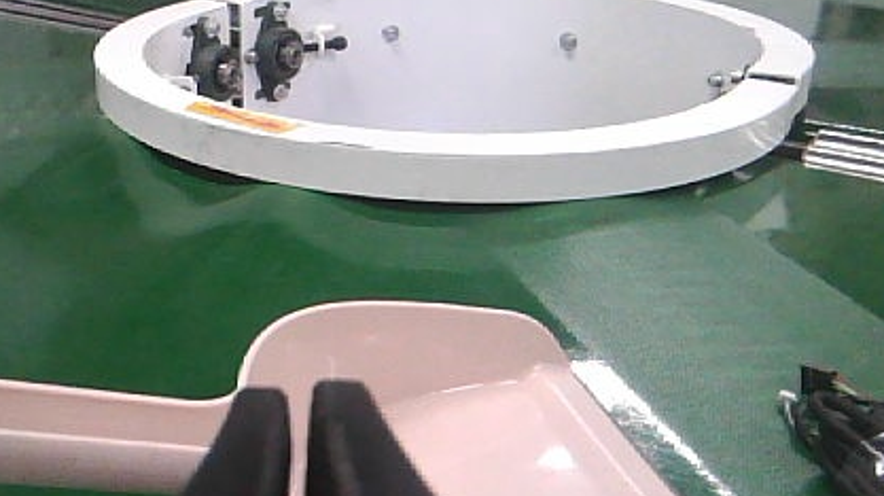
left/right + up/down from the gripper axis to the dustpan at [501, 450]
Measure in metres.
Go 0.08 m to the right and 0.17 m down.
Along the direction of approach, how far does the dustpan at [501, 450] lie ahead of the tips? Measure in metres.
0.23 m.
